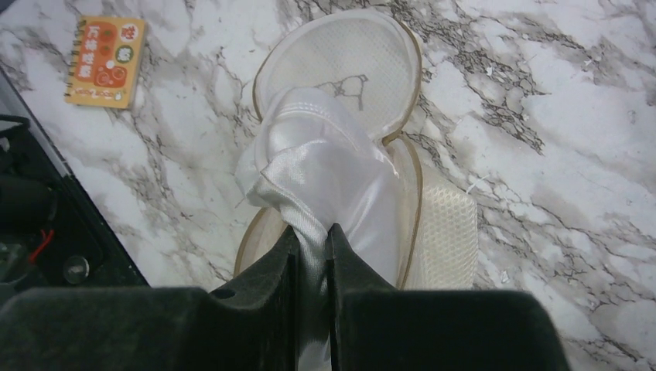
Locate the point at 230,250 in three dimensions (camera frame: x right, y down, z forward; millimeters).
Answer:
(-101, 63, 338)

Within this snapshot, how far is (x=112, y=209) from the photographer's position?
14.31 inches

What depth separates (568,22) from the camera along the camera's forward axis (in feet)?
1.023

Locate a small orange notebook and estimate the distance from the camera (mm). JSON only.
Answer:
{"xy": [104, 59], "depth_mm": 375}

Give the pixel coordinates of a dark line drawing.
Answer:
(345, 85)

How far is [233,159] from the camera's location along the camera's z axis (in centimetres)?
34.8

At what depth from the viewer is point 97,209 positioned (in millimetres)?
369

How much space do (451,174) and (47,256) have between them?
43.5cm

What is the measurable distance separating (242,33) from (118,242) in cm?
26.3

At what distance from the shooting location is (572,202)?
0.964 feet

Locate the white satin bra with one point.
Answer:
[333, 174]

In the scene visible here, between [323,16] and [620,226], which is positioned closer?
[620,226]

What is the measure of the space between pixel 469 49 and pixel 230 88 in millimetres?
245

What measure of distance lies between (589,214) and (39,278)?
0.556 metres

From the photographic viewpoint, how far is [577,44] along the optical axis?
0.308 metres

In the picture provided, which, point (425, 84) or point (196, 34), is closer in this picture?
point (425, 84)

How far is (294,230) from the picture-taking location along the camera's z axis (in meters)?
0.129

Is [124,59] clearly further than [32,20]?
No

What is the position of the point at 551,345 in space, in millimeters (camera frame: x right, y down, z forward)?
(21, 15, 32)

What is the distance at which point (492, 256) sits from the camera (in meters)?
0.299
